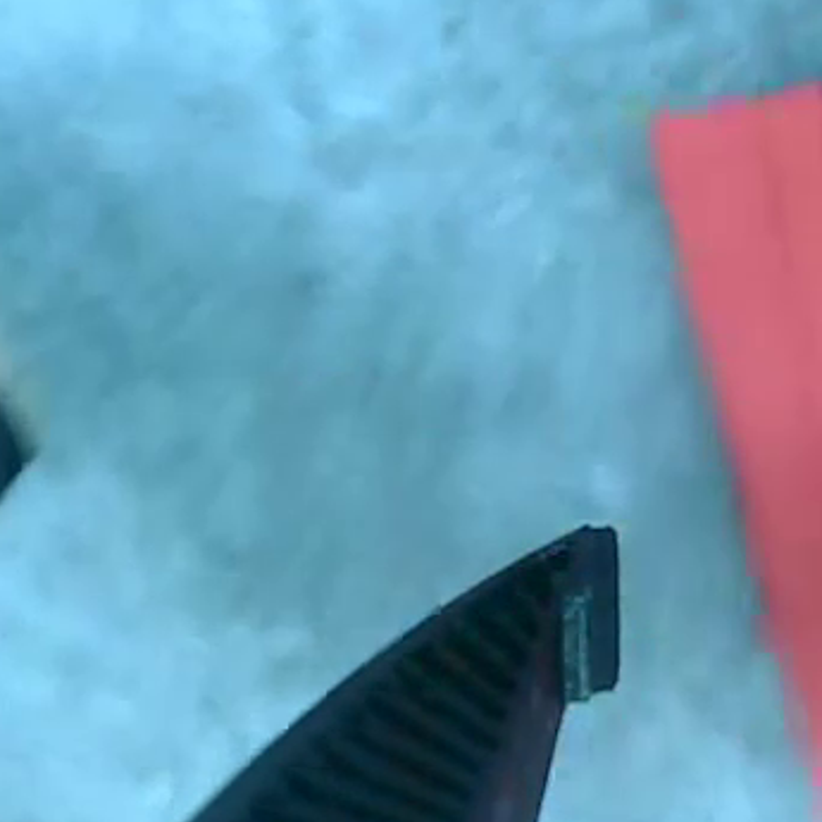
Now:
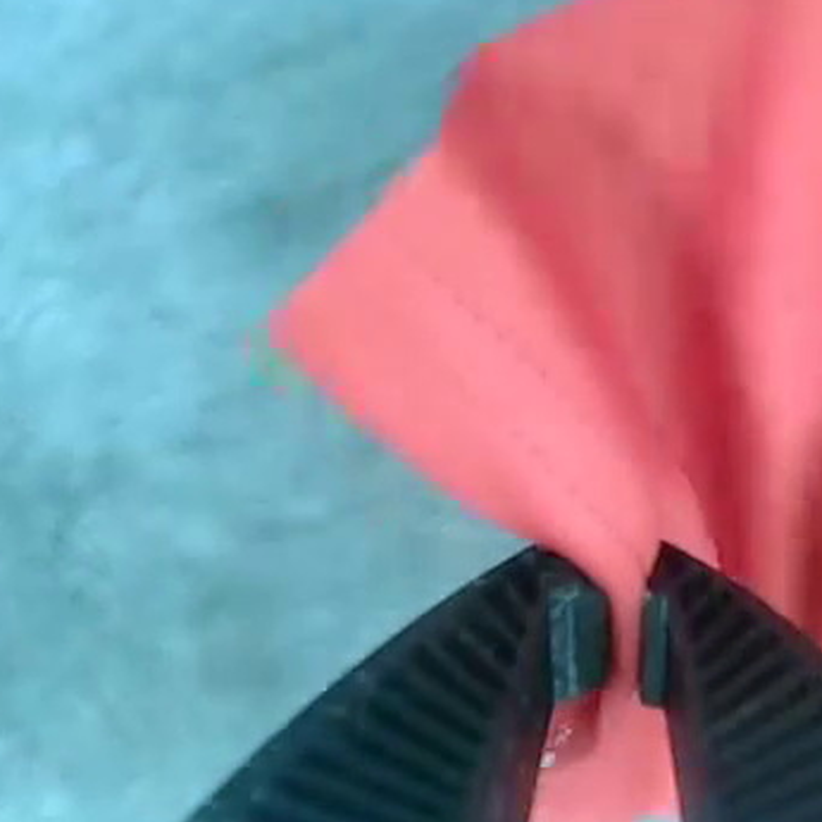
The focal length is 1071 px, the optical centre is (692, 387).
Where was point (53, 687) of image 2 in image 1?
[379, 594]
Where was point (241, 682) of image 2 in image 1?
hidden
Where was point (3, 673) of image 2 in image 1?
[326, 570]
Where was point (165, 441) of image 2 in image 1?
[600, 375]
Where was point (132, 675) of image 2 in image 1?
hidden
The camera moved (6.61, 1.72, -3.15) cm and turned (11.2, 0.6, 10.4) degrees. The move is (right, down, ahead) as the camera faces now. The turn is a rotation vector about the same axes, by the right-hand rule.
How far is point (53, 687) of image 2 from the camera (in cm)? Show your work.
Match in image 1: (379, 594)
Lens distortion: small
Without the rotation = (379, 594) rotated by (-11.2, -0.6, -10.4) degrees = (411, 882)
Parallax in x = 411 - 53 = 358 px
Pixels from centre = 411 - 692 = -281 px
Depth = (focal length * move right - pixels from centre * move ahead) / parallax = (1071 * 6.61 - (-281) * (-3.15)) / 358 = (7079.31 - 885.15) / 358 = 6194.16 / 358 = 17.3 cm
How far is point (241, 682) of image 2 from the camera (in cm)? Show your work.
Match in image 1: hidden, so can't triangulate
Depth ≈ 17.4 cm
